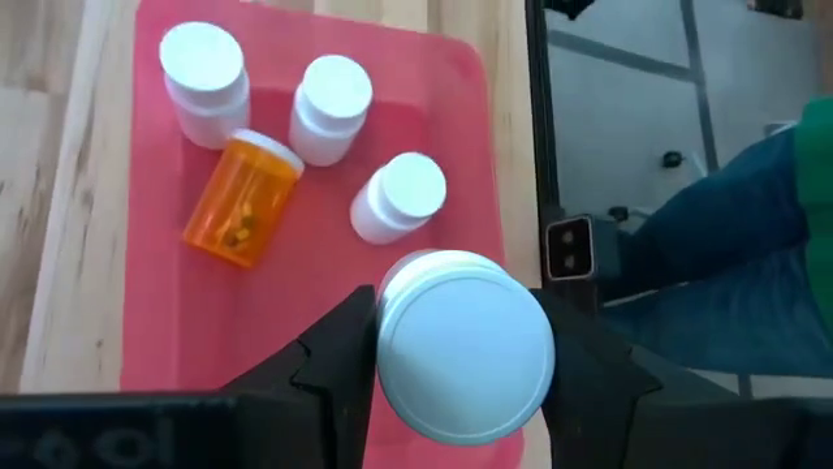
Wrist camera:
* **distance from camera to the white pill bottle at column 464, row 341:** 81 millimeters
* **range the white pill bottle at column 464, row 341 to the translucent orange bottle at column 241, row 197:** 187 millimeters
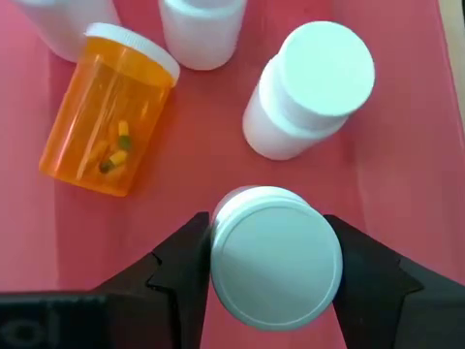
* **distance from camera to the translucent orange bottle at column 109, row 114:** 136 millimeters
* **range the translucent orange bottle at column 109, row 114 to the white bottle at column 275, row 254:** 99 millimeters
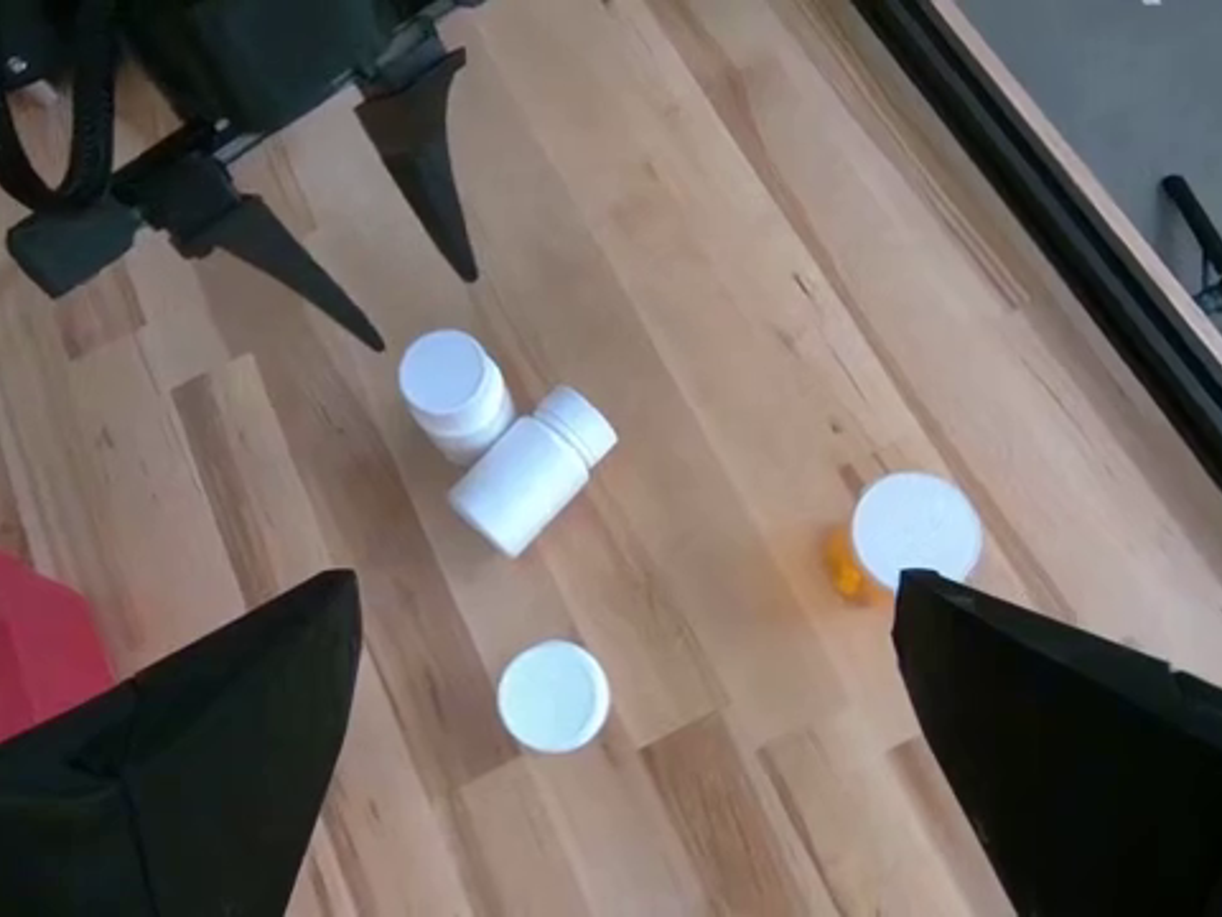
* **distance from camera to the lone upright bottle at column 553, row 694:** 285 millimeters
